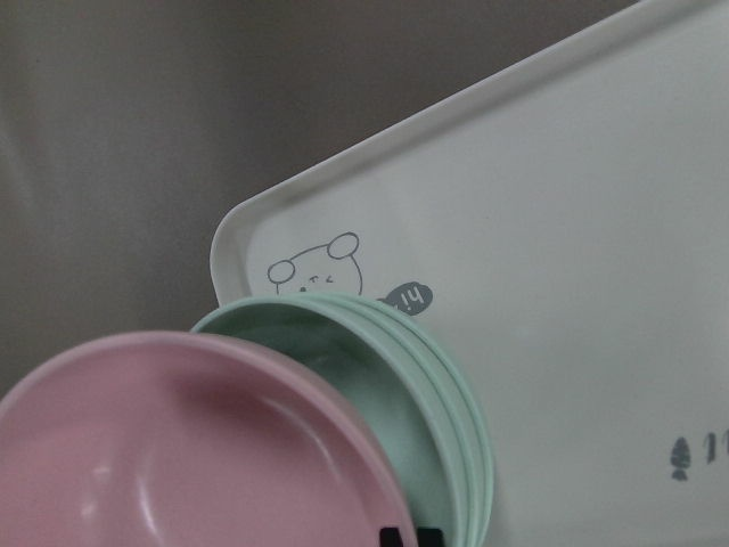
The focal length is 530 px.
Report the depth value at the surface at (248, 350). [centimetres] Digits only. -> 18.8
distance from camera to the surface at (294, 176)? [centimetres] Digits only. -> 28.9
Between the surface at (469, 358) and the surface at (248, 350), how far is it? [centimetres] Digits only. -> 10.9
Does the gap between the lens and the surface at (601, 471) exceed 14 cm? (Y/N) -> Y.
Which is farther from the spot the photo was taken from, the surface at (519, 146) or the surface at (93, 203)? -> surface at (93, 203)
